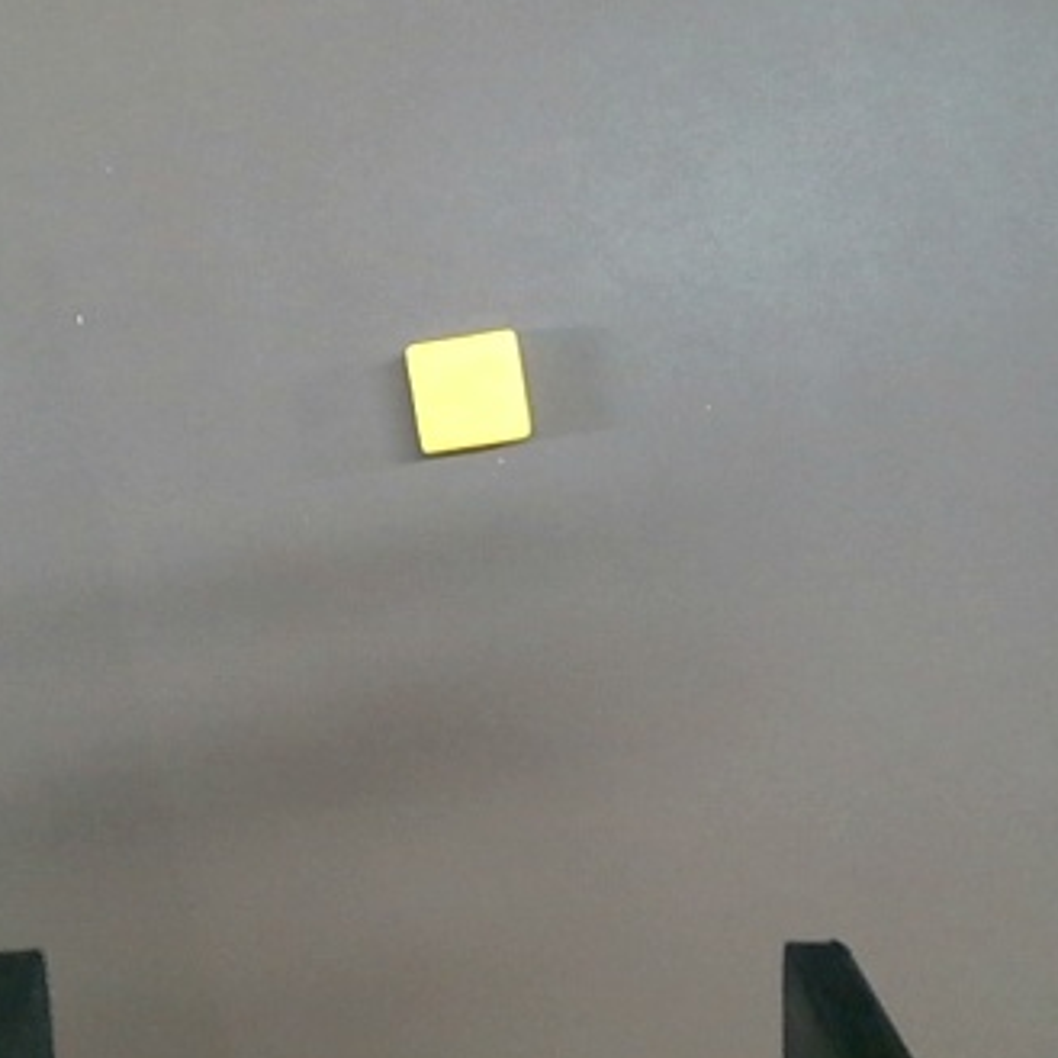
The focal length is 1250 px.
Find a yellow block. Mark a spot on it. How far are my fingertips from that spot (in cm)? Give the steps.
Where the fingertips would meet: pixel (418, 966), depth: about 16.4 cm
Yellow block: pixel (467, 381), depth: about 56.2 cm
Ahead = object depth - fingertip depth = 56.2 - 16.4 = 39.8 cm
Right of the fingertips: about -0.4 cm
Down from the fingertips: about -11.9 cm
Distance = sqrt(ahead^2 + right^2 + down^2) = sqrt(39.8^2 + (-0.4)^2 + (-11.9)^2) = 41.5 cm
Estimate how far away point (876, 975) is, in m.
0.633
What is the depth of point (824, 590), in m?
0.611
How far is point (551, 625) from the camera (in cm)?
62.1
